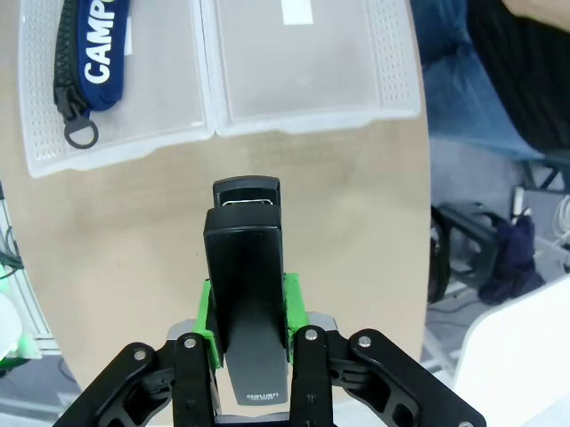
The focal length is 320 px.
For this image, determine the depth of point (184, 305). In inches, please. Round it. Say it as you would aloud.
sixteen inches
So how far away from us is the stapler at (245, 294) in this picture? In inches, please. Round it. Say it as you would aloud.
five inches
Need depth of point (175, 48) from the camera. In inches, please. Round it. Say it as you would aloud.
thirteen inches
